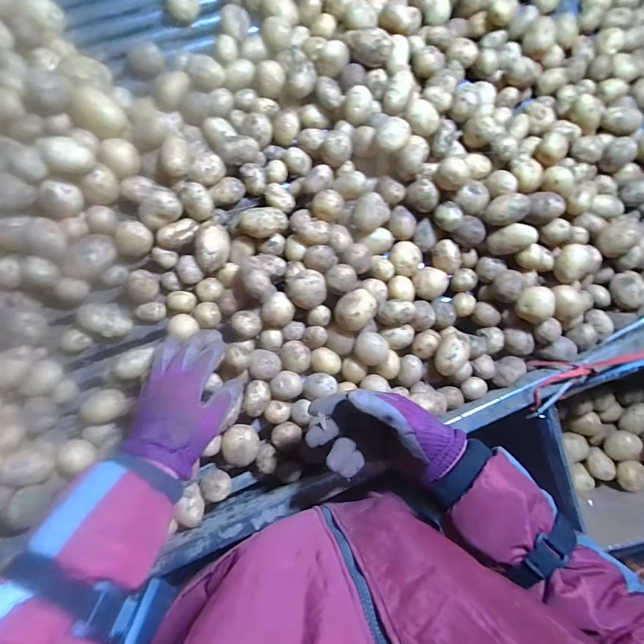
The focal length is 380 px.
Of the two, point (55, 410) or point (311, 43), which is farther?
point (311, 43)

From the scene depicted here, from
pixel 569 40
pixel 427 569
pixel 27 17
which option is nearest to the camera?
pixel 427 569

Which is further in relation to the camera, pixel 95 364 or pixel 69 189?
pixel 95 364

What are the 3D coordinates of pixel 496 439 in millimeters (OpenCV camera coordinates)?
(276, 186, 601)

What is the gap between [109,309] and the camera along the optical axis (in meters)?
0.49

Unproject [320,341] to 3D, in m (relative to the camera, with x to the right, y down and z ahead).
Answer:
(-0.002, 0.026, 0.508)

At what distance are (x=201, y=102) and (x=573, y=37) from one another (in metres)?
0.58

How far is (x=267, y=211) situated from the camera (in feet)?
1.61

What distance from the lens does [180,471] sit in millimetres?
373

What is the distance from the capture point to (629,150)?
54.5 cm

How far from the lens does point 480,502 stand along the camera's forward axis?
35.3cm

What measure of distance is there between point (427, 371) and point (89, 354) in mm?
462

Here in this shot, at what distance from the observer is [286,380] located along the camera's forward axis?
1.640 feet

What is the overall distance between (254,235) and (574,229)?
43.9 centimetres

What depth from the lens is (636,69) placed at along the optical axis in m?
0.58

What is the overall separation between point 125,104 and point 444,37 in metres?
0.45

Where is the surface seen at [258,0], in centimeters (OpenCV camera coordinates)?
(-9.3, -46.9, 55.5)

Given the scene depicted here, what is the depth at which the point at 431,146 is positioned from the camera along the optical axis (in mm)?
536

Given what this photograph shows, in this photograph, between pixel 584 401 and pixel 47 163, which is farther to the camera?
pixel 584 401

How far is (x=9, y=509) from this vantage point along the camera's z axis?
419 millimetres

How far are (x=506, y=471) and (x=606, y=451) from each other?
463 mm

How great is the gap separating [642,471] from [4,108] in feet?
3.47

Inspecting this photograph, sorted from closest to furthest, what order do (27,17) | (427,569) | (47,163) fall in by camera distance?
1. (427,569)
2. (47,163)
3. (27,17)
